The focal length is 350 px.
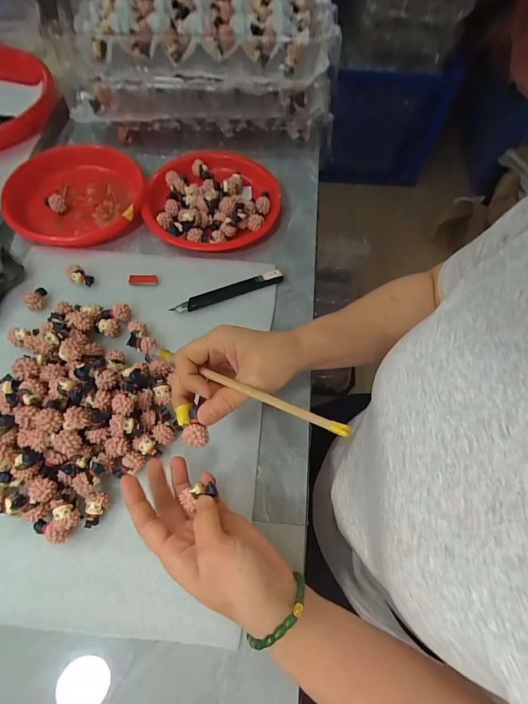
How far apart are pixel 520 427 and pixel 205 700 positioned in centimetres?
29.6

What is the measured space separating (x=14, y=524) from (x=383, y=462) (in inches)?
12.76

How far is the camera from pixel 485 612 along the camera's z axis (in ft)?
0.511

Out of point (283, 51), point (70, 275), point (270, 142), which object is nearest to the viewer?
point (70, 275)

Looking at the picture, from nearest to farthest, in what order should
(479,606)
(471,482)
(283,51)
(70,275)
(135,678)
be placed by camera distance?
(479,606) → (471,482) → (135,678) → (70,275) → (283,51)

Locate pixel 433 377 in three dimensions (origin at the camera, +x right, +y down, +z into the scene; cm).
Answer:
(11.4, 2.2, 23.7)

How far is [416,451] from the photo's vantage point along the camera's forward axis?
0.228 metres

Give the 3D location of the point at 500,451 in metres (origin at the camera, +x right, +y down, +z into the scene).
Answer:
(0.127, 0.057, 0.183)

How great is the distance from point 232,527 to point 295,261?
1.107 ft

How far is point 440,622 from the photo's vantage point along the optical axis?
0.571 feet

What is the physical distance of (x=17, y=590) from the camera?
25.9 centimetres

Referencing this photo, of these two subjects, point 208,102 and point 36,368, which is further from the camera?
point 208,102

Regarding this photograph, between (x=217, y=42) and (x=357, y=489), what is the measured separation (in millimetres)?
553

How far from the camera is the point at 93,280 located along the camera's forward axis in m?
0.433

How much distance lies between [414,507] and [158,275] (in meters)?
0.372

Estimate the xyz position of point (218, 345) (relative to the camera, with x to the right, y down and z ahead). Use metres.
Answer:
(-0.036, 0.000, 0.274)

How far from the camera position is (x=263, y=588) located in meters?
0.198

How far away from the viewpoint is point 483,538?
6.64 inches

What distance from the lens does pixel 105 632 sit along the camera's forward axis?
0.810ft

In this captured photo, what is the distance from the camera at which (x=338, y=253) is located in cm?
105.1

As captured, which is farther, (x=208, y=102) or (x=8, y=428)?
(x=208, y=102)

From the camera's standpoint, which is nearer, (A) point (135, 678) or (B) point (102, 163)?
(A) point (135, 678)

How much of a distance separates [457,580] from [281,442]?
19.2 cm
